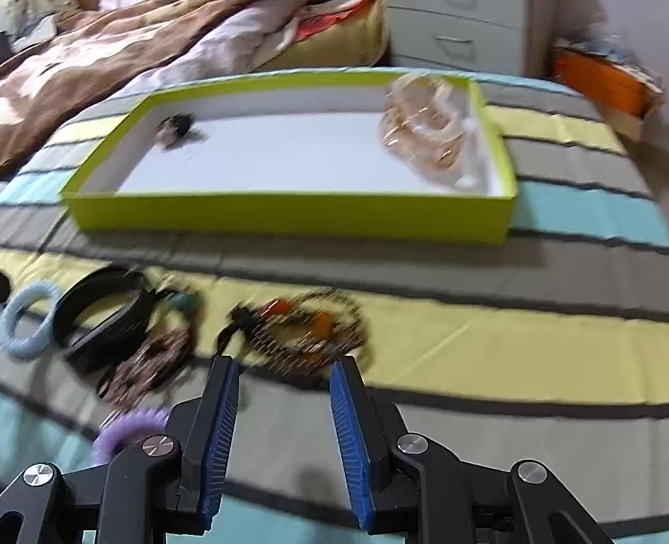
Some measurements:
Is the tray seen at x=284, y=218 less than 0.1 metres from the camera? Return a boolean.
false

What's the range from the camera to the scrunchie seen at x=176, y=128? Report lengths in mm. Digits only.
294

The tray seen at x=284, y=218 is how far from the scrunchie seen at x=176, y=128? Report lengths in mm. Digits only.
159

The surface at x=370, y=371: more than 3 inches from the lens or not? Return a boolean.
true

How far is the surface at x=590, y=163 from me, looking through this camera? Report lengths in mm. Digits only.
245

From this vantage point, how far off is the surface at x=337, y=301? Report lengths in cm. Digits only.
18.9

